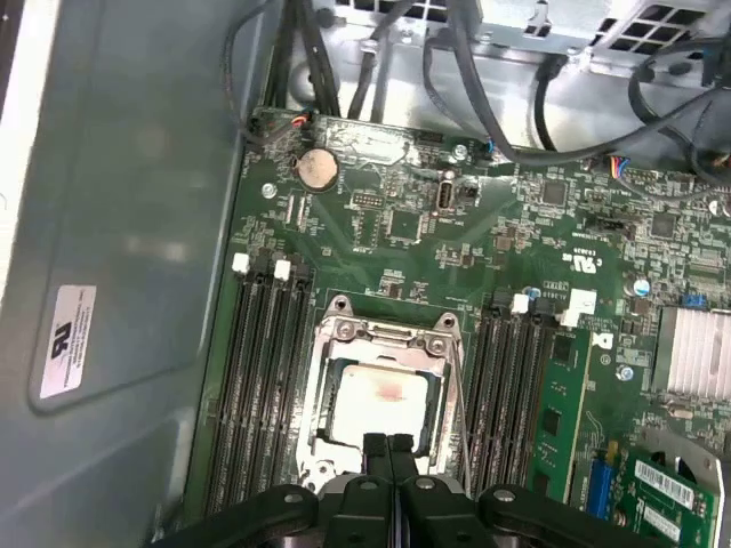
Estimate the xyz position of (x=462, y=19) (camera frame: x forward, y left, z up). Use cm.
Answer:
(16.7, -3.7, 9.6)

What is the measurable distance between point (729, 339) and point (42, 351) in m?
0.284

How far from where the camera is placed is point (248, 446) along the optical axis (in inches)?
9.02

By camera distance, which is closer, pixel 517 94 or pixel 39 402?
pixel 39 402

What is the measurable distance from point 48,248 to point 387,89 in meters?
0.198

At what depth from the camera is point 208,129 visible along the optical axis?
193 mm

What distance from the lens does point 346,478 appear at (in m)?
0.118

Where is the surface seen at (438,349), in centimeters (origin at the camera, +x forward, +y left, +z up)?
(22.4, -3.7, -3.5)

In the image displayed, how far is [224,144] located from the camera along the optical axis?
21.4 centimetres

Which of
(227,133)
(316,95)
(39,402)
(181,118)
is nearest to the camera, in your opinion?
(39,402)

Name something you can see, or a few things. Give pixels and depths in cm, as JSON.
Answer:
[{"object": "cpu cover", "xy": [385, 333], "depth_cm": 22.6}]

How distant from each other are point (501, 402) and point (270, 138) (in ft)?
0.570

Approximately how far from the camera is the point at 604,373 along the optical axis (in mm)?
230

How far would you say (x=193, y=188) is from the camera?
0.189m

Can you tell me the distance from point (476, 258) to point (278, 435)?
135 millimetres

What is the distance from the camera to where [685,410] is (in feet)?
0.741

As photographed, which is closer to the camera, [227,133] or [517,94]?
[227,133]

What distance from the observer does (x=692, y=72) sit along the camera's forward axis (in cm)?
24.8
